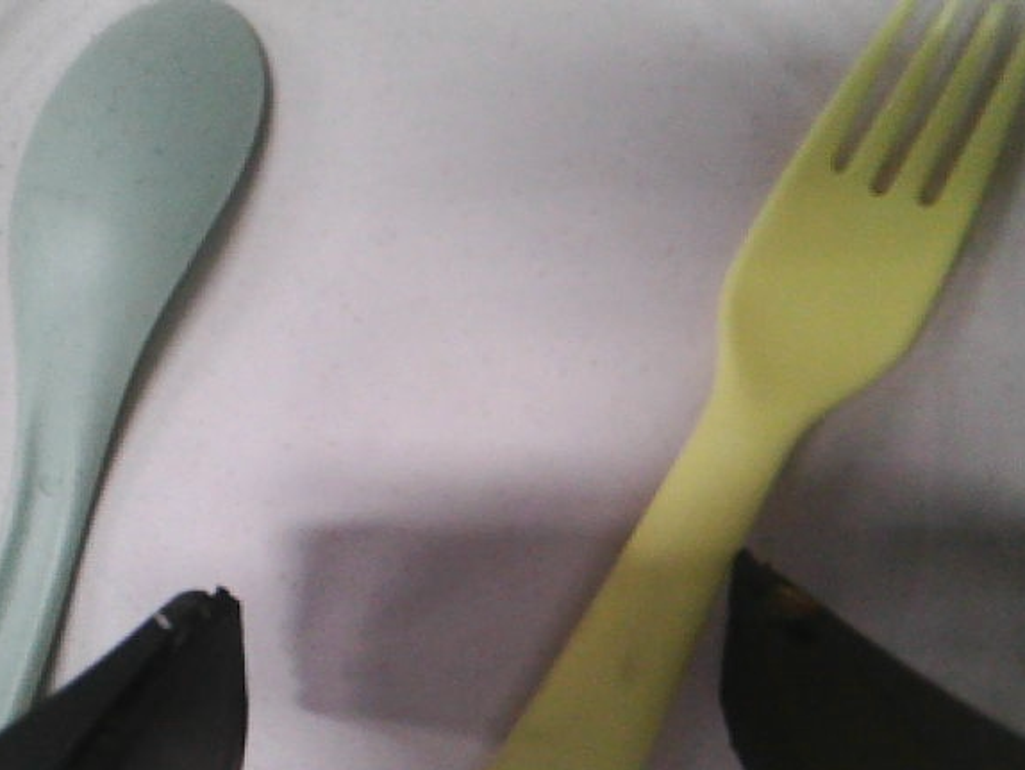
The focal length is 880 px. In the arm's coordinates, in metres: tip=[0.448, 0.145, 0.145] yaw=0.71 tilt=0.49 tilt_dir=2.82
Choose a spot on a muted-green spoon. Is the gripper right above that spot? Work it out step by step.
Muted-green spoon: pixel (143, 134)
Where the gripper would land: (523, 617)
Offset right in the picture ≈ -0.054 m
Offset up in the picture ≈ 0.077 m
Picture right, in the arm's axes = (cos(yaw), sin(yaw)) = (cos(0.71), sin(0.71)) = (0.758, 0.652)
Picture up, in the arm's axes = (-sin(yaw), cos(yaw)) = (-0.652, 0.758)
Move = offset right * picture right + offset up * picture up = -0.054 * (0.758, 0.652) + 0.077 * (-0.652, 0.758) = (-0.091, 0.023) m
Target = tip + move = (0.448, 0.145) + (-0.091, 0.023) = (0.357, 0.168) m
Distance to move = sqrt((-0.091)^2 + 0.023^2) = 0.094 m
Lined up (within 0.02 m)? 0.094 >= 0.02, so no
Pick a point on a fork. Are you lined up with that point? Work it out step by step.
Fork: pixel (847, 254)
Where the gripper would land: (523, 617)
Offset right in the picture ≈ 0.048 m
Offset up in the picture ≈ 0.051 m
Picture right, in the arm's axes = (cos(yaw), sin(yaw)) = (cos(0.71), sin(0.71)) = (0.758, 0.652)
Picture up, in the arm's axes = (-sin(yaw), cos(yaw)) = (-0.652, 0.758)
Move = offset right * picture right + offset up * picture up = 0.048 * (0.758, 0.652) + 0.051 * (-0.652, 0.758) = (0.003, 0.070) m
Target = tip + move = (0.448, 0.145) + (0.003, 0.070) = (0.451, 0.215) m
Distance to move = sqrt(0.003^2 + 0.070^2) = 0.070 m
Lined up (within 0.02 m)? 0.070 >= 0.02, so no
